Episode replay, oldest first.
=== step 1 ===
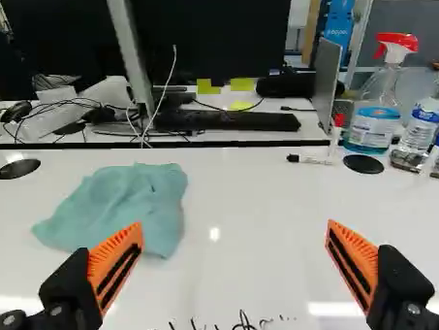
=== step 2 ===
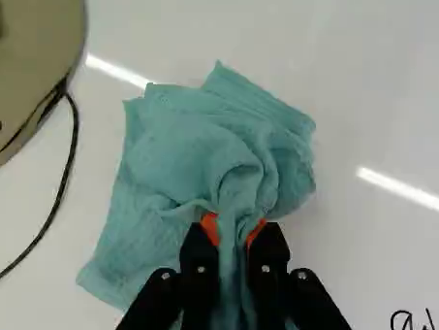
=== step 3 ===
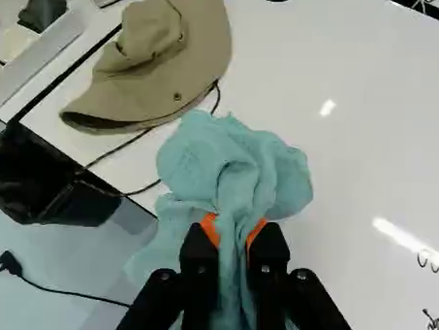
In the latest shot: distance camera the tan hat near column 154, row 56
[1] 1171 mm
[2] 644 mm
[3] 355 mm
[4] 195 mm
3

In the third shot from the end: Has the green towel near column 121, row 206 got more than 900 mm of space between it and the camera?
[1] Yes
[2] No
2

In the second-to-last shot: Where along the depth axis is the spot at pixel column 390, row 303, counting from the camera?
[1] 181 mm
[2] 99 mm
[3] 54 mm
1

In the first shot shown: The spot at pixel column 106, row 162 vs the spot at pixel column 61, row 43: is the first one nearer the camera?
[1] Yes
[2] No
1

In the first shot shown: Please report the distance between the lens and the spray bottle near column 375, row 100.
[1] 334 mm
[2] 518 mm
2

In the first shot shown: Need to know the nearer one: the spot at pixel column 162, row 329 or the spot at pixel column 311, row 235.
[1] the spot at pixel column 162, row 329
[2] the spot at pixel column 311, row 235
1

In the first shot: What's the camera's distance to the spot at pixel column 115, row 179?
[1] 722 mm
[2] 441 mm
2

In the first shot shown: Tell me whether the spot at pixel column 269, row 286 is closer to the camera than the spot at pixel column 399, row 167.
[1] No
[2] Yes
2

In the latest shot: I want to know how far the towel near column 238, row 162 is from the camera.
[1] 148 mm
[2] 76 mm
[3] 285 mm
1

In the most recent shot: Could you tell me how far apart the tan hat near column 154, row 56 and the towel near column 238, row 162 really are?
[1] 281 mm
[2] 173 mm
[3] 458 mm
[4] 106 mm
1

